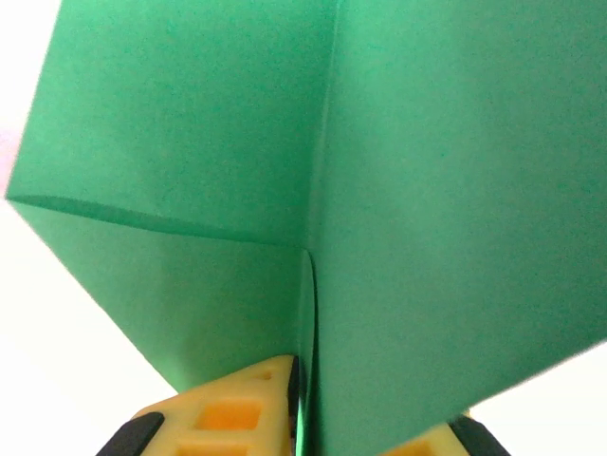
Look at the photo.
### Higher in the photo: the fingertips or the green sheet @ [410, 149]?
The green sheet @ [410, 149].

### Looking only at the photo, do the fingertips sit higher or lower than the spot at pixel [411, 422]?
Higher.

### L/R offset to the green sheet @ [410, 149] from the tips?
Right by 13 mm.

